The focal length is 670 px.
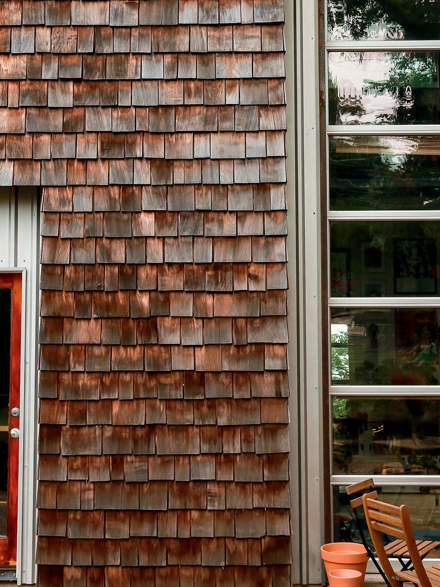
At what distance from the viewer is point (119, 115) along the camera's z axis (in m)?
4.06

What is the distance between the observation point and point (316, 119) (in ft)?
14.3

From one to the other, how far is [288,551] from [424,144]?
271 cm

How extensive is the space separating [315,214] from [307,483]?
1.70m

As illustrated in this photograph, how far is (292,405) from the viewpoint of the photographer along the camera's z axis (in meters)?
4.31

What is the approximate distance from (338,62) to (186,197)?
1.46 m

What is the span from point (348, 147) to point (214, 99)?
1.00 m

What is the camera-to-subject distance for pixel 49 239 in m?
4.05

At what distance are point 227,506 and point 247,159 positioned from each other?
2.07m

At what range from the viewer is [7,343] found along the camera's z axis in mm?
4293

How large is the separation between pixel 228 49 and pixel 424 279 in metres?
1.95

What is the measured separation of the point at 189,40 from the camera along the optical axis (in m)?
4.06

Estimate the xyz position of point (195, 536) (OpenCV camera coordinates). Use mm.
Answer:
(-149, 1422, 4039)

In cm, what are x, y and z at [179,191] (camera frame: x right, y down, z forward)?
(-25, -62, 406)

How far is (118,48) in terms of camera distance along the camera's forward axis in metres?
4.06

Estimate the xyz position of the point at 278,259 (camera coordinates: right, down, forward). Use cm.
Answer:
(35, -21, 405)

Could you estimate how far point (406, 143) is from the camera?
4463 millimetres

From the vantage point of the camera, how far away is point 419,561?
9.69ft
